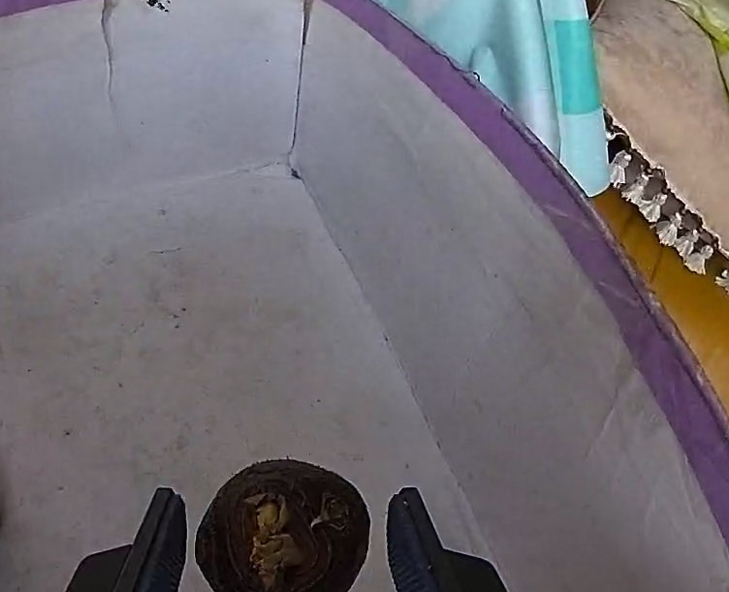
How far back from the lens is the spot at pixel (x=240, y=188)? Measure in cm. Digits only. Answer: 28.9
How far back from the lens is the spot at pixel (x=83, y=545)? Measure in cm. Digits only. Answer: 17.3
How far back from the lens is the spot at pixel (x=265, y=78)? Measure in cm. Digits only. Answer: 26.3
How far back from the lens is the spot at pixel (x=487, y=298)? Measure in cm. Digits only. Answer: 19.0
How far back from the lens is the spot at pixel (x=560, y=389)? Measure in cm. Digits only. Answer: 16.3
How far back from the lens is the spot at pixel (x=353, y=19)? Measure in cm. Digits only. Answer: 21.5
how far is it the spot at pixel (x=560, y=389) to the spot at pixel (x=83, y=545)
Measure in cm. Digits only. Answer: 16.1
